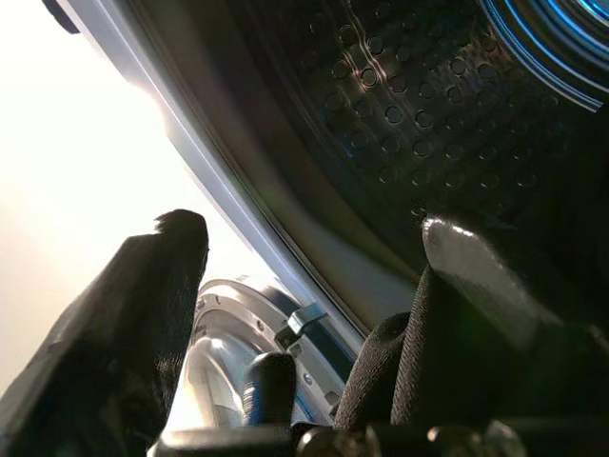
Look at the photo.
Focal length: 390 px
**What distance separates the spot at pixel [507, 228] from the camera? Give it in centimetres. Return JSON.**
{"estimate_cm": 7.5}

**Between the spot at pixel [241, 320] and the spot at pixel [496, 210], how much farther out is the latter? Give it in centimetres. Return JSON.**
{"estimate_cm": 7.8}

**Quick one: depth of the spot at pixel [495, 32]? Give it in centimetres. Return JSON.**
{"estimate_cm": 53.7}

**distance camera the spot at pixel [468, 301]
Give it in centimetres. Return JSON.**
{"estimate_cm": 8.3}

